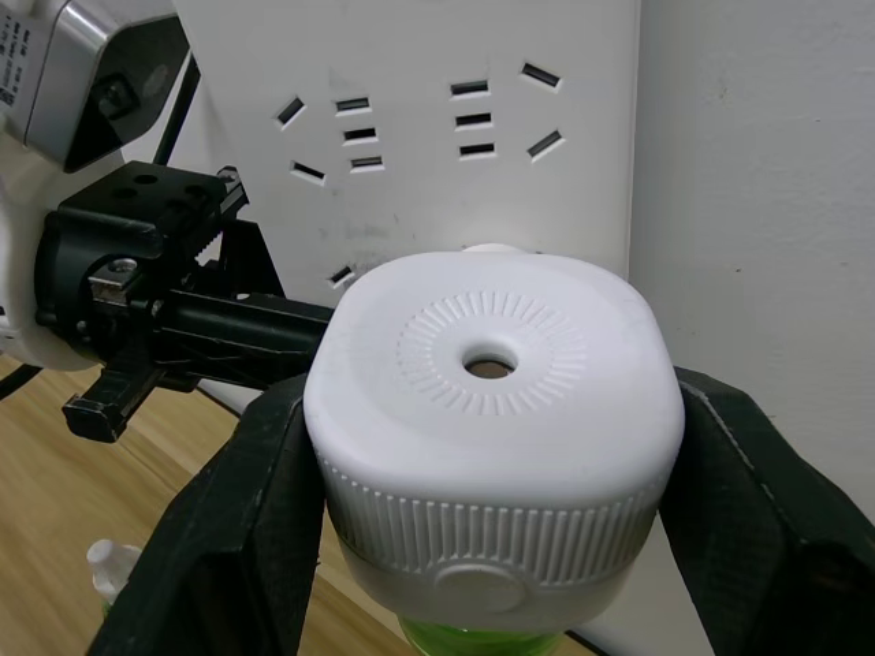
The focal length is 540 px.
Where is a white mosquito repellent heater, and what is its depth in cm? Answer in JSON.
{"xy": [494, 406], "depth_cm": 7.5}
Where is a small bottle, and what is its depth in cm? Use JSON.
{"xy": [114, 567], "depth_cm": 26.3}
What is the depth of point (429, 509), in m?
0.068
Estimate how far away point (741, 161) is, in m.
0.131
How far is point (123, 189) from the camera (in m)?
0.133
